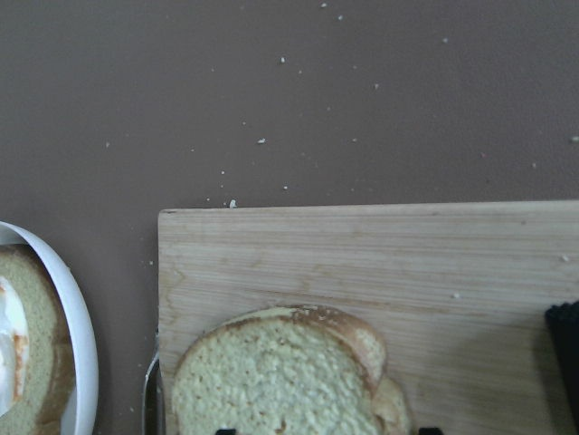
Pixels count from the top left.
Relative to the camera, the spot at (96,322) sits at a depth of 27.3 cm.
Relative to the camera, the spot at (433,289) sits at a depth of 15.4 cm.
Relative to the camera, the spot at (554,63) sits at a depth of 15.0 cm.
Relative to the camera, the spot at (12,270) sits at a depth of 28.1 cm.
Relative to the camera, the spot at (136,225) sits at a depth of 25.7 cm.
Relative to the camera, the spot at (196,282) sits at a depth of 21.1 cm.
The spot at (499,304) has a depth from the camera of 14.3 cm.
